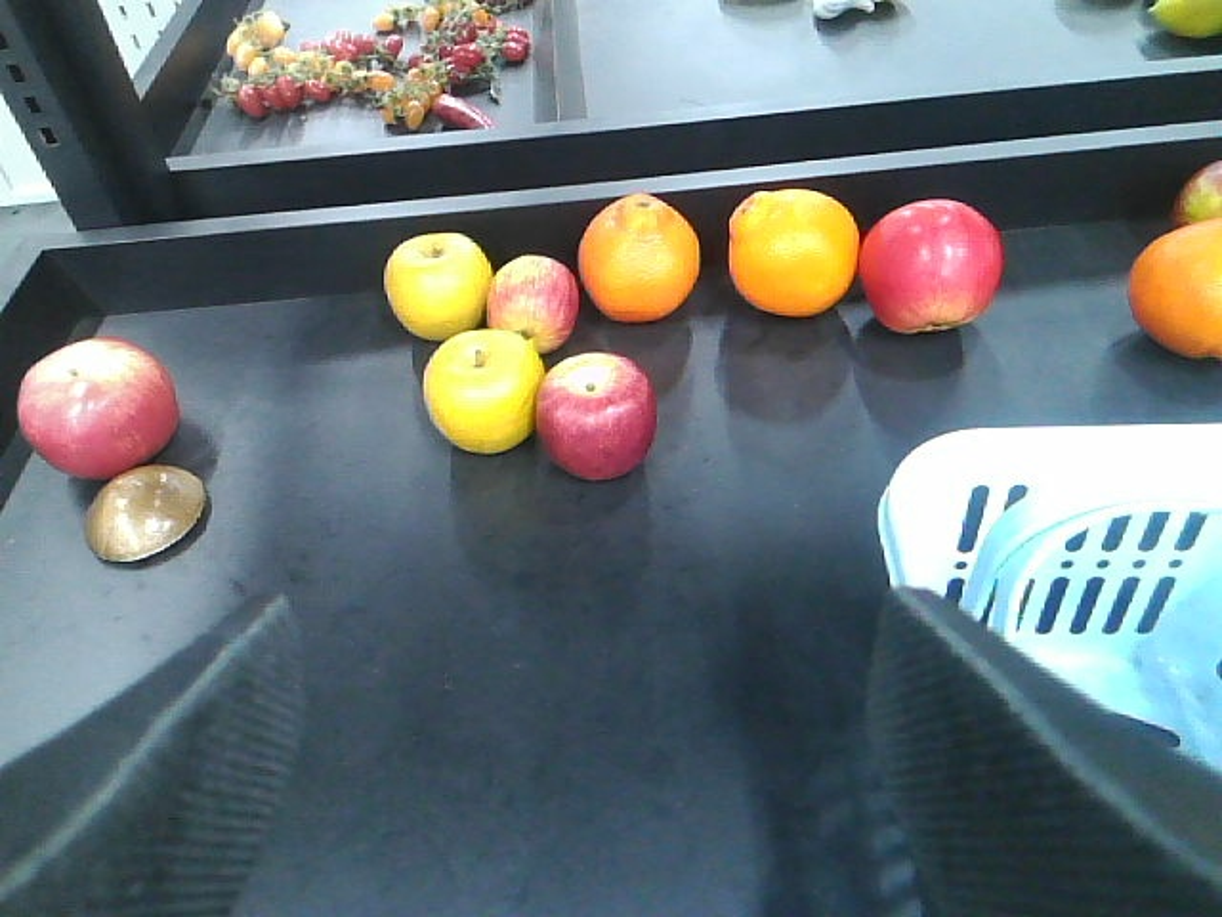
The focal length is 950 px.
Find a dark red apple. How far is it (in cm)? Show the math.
Pixel: (100, 400)
Edges: (70, 344), (125, 469)
Apparent size = √((125 - 70)² + (469 - 344)²) = 137 px
True size ≈ 8.8 cm
Depth = focal length × true size / apparent size = 950 × 8.8 / 137 = 61.0 cm
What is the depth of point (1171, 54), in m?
0.96
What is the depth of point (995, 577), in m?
0.43
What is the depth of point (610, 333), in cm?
72.1
